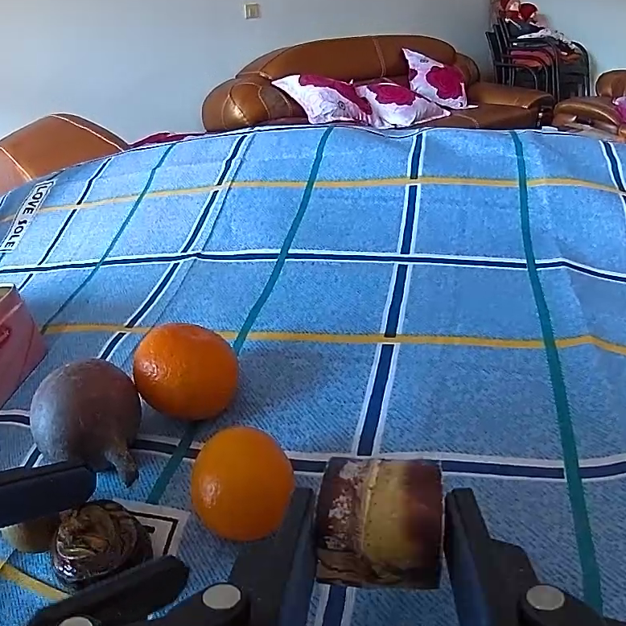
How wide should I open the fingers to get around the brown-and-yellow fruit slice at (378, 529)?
My estimate is 28 millimeters.

